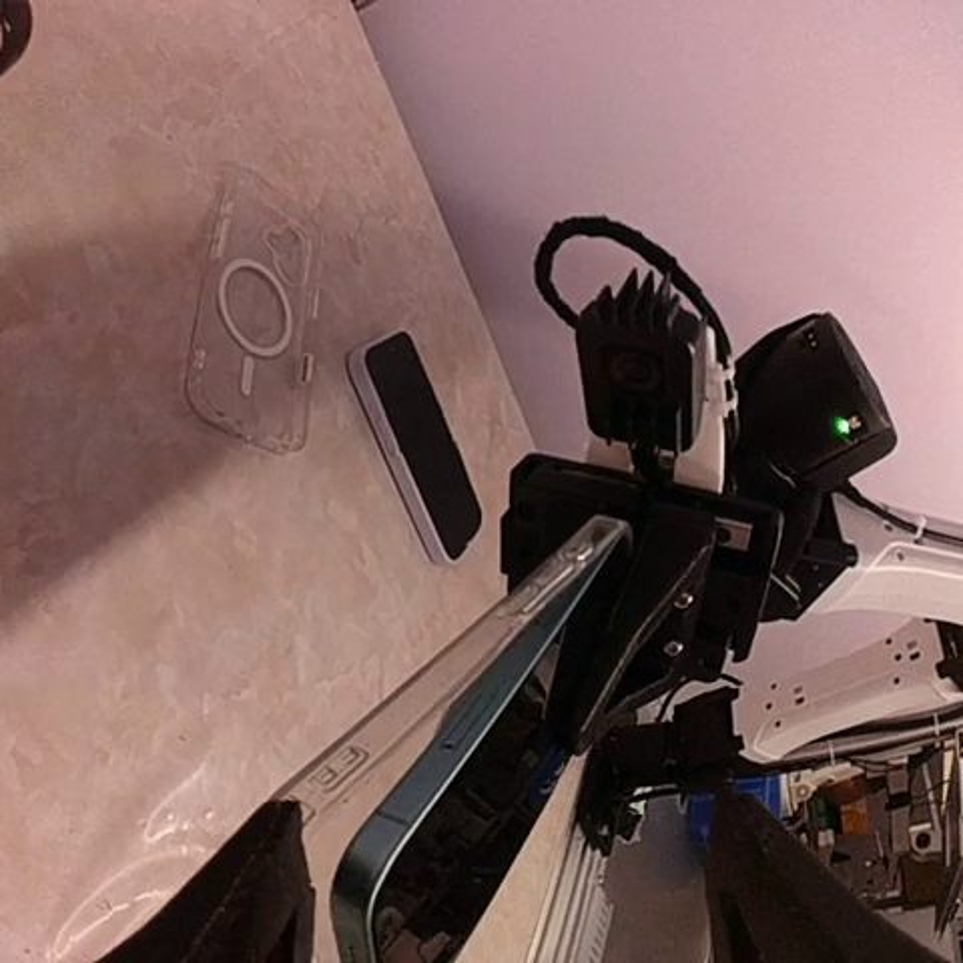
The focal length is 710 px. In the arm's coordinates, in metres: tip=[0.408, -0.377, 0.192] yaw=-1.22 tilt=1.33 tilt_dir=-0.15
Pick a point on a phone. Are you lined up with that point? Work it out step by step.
Phone: at (388, 372)
Spot straight below the gripper: (348, 836)
Offset right in the picture ≈ 0.166 m
Offset up in the picture ≈ 0.284 m
Picture right, in the arm's axes = (cos(yaw), sin(yaw)) = (cos(-1.22), sin(-1.22)) = (0.344, -0.939)
Picture up, in the arm's axes = (-sin(yaw), cos(yaw)) = (0.939, 0.344)
Move = offset right × picture right + offset up × picture up = 0.166 × (0.344, -0.939) + 0.284 × (0.939, 0.344) = (0.324, -0.058) m
New position = tip + move = (0.408, -0.377) + (0.324, -0.058) = (0.732, -0.435) m
Distance to move = √(0.324² + (-0.058)²) = 0.329 m
Lined up (within 0.02 m)? 0.329 ≥ 0.02, so no
